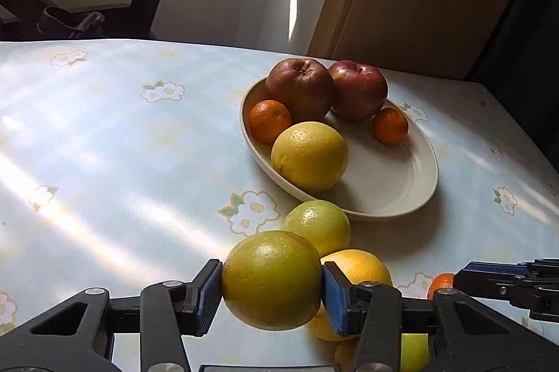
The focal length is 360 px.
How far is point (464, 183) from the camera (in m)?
0.356
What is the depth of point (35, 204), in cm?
22.1
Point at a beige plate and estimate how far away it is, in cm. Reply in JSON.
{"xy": [385, 183], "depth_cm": 32.0}
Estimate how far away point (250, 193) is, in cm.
27.8
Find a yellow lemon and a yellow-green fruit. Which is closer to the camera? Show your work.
Yellow lemon: pixel (309, 153), depth ≈ 24.9 cm
Yellow-green fruit: pixel (272, 272), depth ≈ 12.4 cm
Compare the depths: 12.4 < 24.9
Closer to the camera: yellow-green fruit
